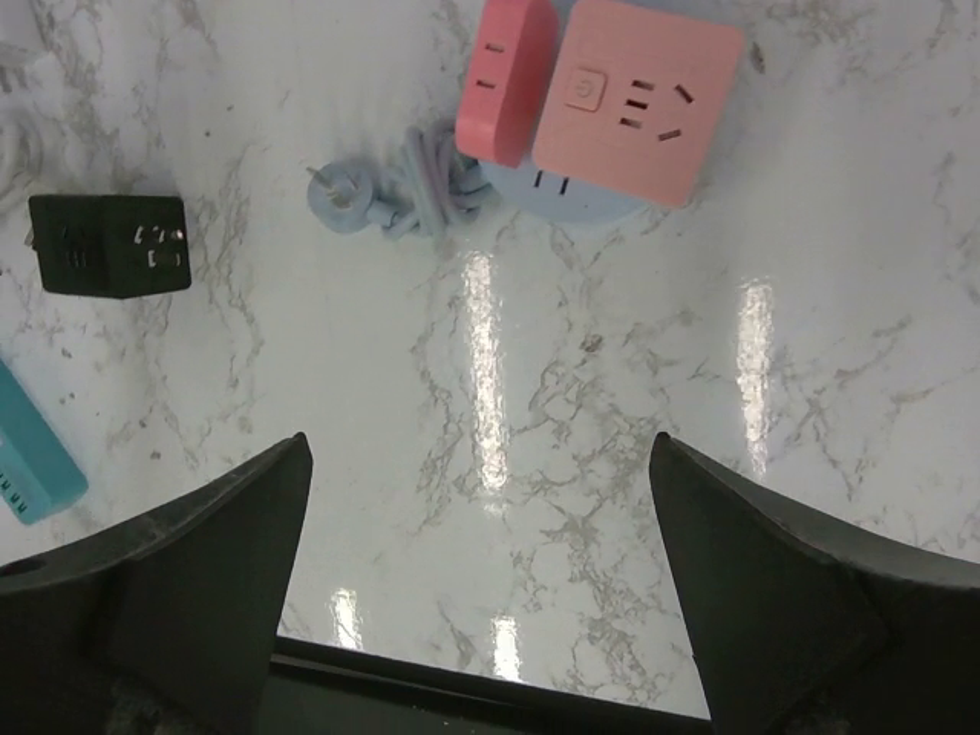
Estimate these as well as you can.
Scanning upward from the bottom edge of the image, which of the teal power strip @ 42,481 or the plug @ 645,77 do you hit first?
(A) the teal power strip
(B) the plug
Answer: A
Scanning upward from the bottom edge of the image, which of the teal power strip @ 42,481 or the plug @ 645,77 do you hit first?
(A) the teal power strip
(B) the plug
Answer: A
If a robot wrongly reported which side of the plug @ 645,77 the black cube socket @ 103,245 is on, what did it report, right or left?
(A) right
(B) left
Answer: A
Which side border of the image, right or left, has less space between it and the black cube socket @ 103,245?
(A) right
(B) left
Answer: B
First claim: the black cube socket @ 103,245 is nearer the camera than the plug @ 645,77. Second claim: the plug @ 645,77 is nearer the camera than the black cube socket @ 103,245. Which is false, the first claim or the second claim?
(A) the second claim
(B) the first claim
Answer: B
Would the plug @ 645,77 need a longer hook than the teal power strip @ 42,481 to pull it in to the camera?
(A) yes
(B) no
Answer: B
